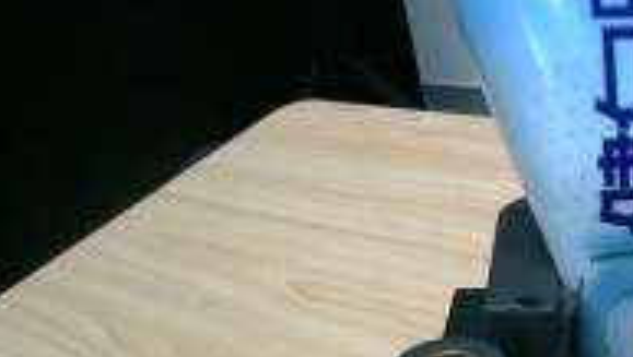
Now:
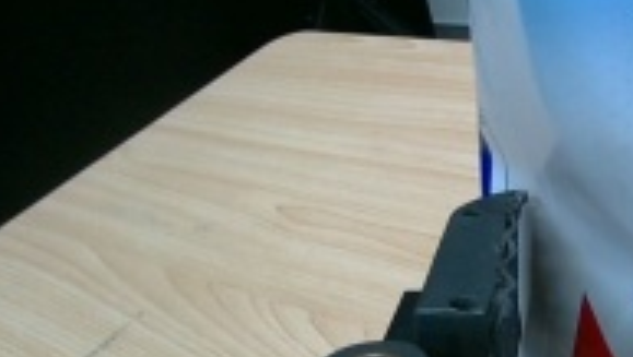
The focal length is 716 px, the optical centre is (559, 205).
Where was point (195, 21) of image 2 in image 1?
[186, 77]
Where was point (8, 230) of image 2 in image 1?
[6, 299]
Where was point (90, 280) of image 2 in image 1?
[94, 354]
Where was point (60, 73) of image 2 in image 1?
[46, 126]
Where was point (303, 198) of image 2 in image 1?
[315, 273]
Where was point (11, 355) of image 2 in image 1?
out of view
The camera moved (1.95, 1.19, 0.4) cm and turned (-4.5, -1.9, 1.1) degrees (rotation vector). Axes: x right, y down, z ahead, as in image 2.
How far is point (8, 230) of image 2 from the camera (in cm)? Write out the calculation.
Match in image 1: (6, 299)
Lens distortion: too large to triangulate
Depth by eye ≈ 39.3 cm
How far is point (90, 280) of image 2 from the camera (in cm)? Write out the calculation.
Match in image 1: (94, 354)
Lens distortion: small
Without the rotation = (94, 354) rotated by (4.5, 1.9, -1.1) degrees = (135, 302)
Shift in x = 135 - 90 = 45 px
Pixels from centre = 135 - 559 = -424 px
Depth = (focal length * move right - pixels from centre * move ahead) / shift = (716 * 1.95 - (-424) * 0.4) / 45 = (1396.2 - (-169.6)) / 45 = 1565.8 / 45 = 34.8 cm
